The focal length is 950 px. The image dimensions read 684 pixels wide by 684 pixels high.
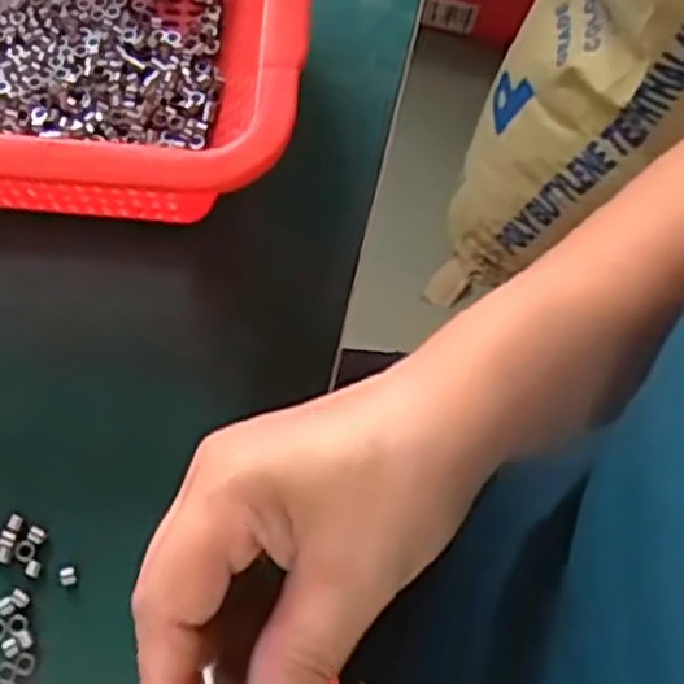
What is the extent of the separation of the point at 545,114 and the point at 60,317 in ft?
2.693

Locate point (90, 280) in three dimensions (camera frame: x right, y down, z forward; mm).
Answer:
(-108, -26, 394)

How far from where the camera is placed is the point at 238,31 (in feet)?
1.407

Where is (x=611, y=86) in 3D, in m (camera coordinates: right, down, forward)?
(0.265, -0.260, 0.982)

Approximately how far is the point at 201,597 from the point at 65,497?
114mm

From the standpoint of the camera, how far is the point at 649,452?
0.896ft

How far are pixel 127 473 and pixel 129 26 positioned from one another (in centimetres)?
21.7

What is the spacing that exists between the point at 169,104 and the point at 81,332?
0.115 metres

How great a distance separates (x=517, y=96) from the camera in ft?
3.738

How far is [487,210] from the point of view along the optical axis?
1.228 meters

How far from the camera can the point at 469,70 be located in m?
1.464

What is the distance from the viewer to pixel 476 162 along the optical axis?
4.089 ft

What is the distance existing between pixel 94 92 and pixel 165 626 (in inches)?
10.07

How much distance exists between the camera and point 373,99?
0.449 metres

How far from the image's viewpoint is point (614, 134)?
1036mm

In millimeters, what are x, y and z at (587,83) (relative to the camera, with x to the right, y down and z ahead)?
(248, -270, 1007)

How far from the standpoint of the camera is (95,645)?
0.344m

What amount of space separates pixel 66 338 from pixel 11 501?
0.071m
